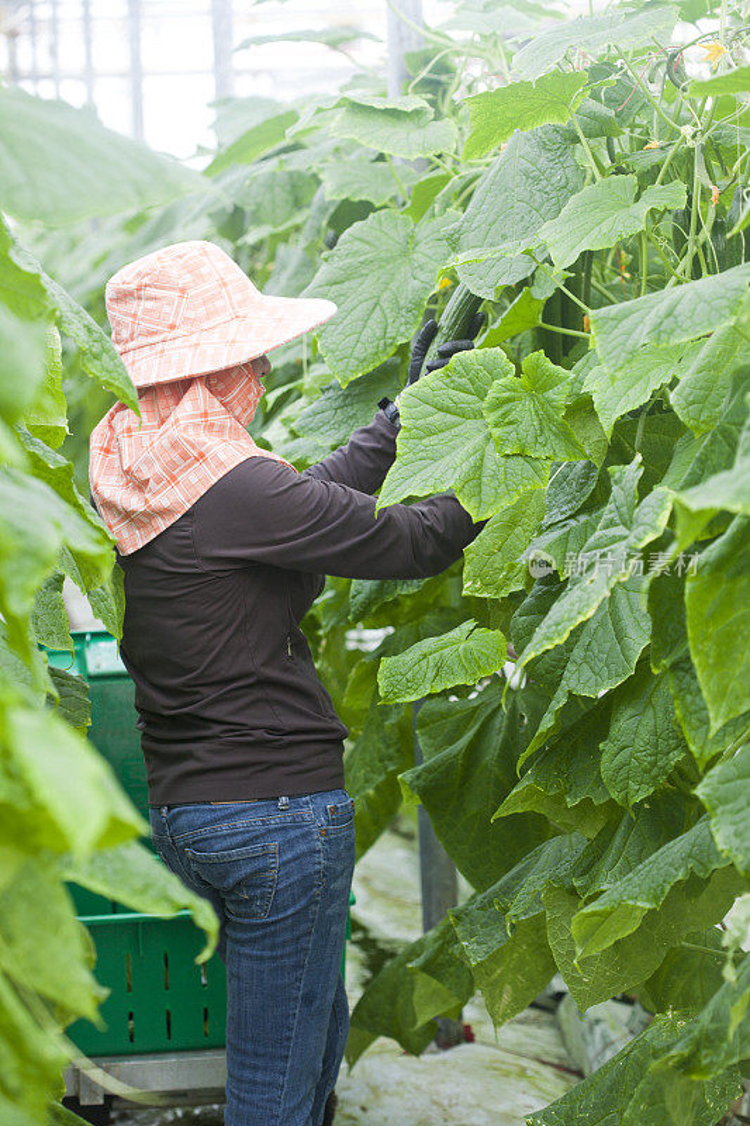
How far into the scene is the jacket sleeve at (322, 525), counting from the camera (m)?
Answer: Its depth is about 2.457 m.
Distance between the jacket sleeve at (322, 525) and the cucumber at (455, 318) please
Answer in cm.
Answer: Straight line: 38.1 cm.
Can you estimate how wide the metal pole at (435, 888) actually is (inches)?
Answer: I'd put it at 2.5 in.
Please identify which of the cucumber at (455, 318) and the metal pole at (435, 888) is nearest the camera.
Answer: The cucumber is closer.
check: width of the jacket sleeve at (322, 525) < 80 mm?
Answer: No
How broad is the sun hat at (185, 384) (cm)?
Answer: 29.2 cm or so.
